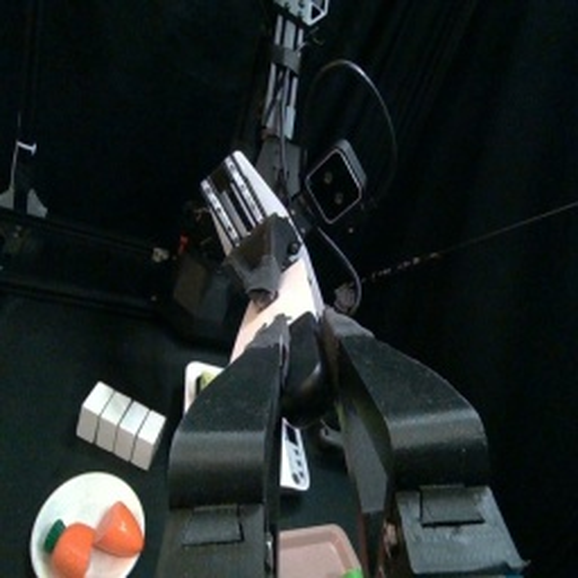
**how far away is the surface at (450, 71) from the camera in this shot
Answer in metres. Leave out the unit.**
0.57

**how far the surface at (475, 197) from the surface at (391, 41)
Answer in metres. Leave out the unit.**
0.23

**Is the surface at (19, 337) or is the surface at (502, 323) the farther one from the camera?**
surface at (502, 323)

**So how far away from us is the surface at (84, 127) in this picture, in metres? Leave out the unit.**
0.50

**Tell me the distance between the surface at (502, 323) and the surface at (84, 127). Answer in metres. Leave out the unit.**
0.66

